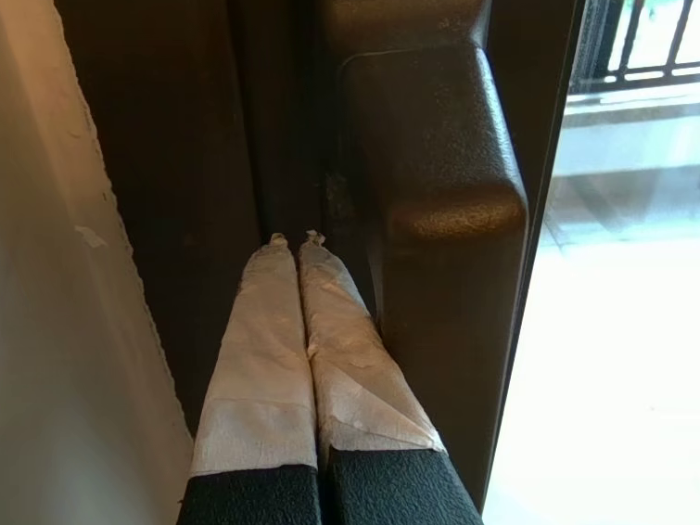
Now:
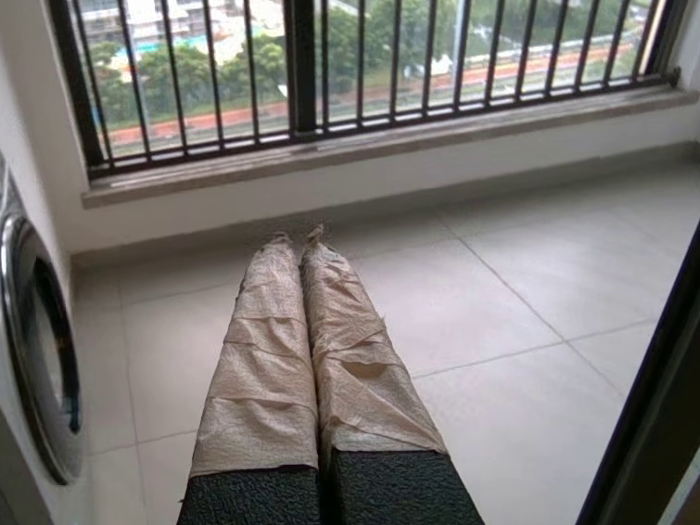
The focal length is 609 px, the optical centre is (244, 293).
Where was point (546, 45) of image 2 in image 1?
out of view
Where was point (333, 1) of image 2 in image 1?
out of view
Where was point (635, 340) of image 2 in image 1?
out of view
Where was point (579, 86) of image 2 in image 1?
out of view
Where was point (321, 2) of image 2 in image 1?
out of view
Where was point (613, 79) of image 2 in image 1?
out of view
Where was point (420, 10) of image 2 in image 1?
out of view
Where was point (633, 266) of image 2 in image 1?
out of view
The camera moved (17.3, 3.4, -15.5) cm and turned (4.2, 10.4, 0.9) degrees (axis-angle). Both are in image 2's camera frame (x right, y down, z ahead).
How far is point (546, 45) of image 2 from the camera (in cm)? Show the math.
Match in image 1: out of view, so can't triangulate
Depth ≈ 214.5 cm
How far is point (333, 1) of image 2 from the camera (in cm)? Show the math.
Match in image 1: out of view, so can't triangulate
Depth ≈ 184.7 cm
